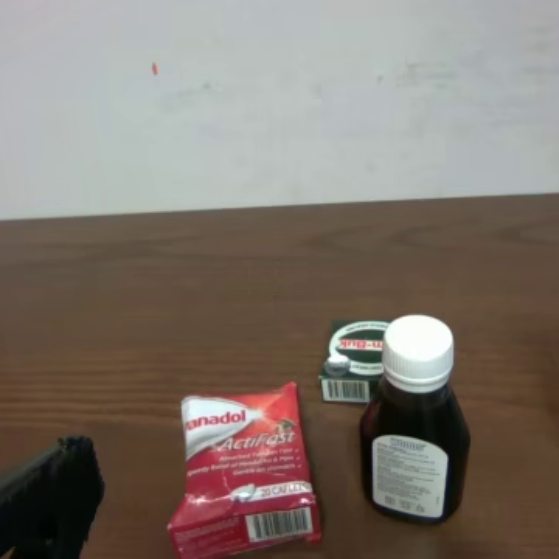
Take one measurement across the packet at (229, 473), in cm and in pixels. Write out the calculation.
True size ~ 6.1 cm
Edges: (184, 480), (307, 463)
Size in pixels = sqrt((307 - 184)**2 + (480 - 463)**2) = 124 px
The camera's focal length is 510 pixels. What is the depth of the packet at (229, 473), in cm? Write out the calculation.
Distance = focal length * true size / size in pixels = 510 * 6.1 / 124 = 25.1 cm
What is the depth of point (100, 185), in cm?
61.5
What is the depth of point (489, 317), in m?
0.41
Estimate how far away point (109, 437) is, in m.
0.32
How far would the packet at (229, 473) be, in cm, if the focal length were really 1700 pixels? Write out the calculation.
Distance = focal length * true size / size in pixels = 1700 * 6.1 / 124 = 83.6 cm
